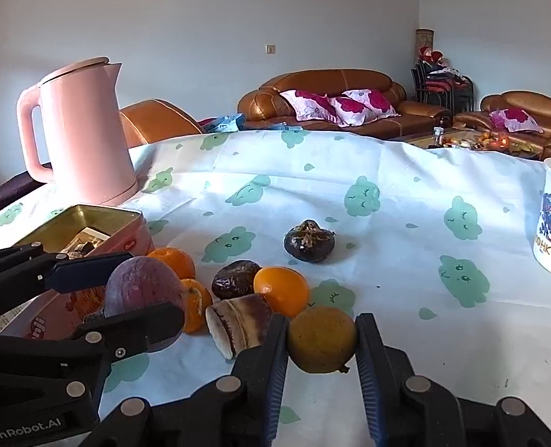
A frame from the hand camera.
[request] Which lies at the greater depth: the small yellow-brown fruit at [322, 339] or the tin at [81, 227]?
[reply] The tin.
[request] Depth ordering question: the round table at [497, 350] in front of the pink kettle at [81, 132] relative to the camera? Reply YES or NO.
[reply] YES
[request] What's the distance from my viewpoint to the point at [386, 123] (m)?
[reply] 2.617 m, roughly.
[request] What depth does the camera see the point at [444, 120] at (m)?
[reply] It's about 3.013 m away.
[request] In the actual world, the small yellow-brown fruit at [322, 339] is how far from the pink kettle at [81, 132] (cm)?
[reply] Approximately 45.2 cm.
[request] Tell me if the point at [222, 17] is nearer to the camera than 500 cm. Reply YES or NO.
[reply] YES
